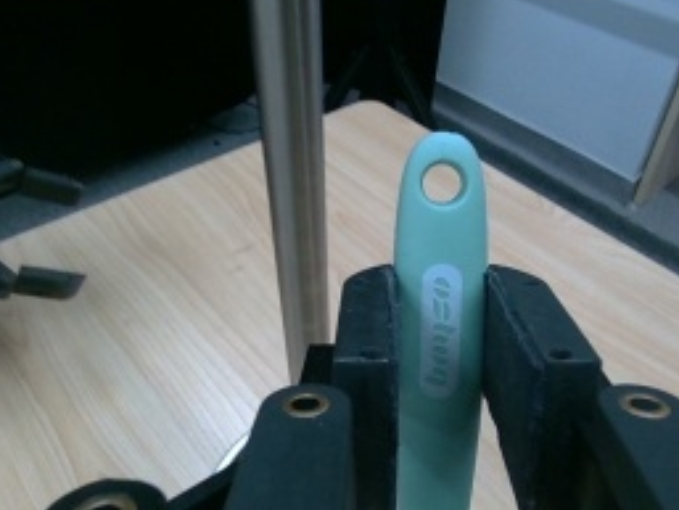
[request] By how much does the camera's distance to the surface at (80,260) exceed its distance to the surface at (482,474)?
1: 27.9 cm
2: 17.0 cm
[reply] 2
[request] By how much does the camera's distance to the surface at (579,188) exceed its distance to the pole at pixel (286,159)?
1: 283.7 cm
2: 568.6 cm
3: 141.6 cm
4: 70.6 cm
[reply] 3
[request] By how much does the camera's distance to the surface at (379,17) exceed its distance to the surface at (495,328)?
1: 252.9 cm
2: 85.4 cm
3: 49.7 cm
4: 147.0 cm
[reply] 4
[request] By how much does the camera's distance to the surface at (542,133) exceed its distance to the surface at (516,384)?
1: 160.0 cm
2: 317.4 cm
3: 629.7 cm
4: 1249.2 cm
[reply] 1
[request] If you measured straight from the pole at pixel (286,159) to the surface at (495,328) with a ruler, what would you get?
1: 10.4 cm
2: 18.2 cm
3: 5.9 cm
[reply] 1
